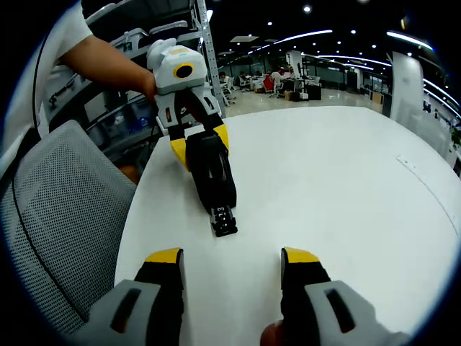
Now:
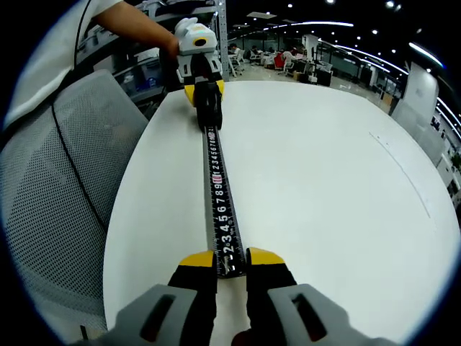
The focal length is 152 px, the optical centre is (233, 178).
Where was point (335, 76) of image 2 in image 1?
[323, 88]
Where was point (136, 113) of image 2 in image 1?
[118, 177]
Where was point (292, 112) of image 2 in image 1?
[316, 153]
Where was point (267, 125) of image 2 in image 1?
[296, 186]
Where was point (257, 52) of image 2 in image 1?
[246, 78]
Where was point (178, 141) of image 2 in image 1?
[177, 229]
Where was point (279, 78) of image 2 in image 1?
[271, 101]
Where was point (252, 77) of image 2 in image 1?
[245, 105]
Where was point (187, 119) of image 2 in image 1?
[184, 183]
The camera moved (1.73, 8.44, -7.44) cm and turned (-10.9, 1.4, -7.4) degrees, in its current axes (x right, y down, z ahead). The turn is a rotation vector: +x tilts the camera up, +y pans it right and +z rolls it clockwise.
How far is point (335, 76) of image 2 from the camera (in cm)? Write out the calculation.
In image 1: (323, 88)
Lens distortion: too large to triangulate
Depth ~ 384.1 cm
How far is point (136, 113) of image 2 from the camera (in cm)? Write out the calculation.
In image 1: (118, 177)
Lens distortion: too large to triangulate
Depth ~ 29.4 cm
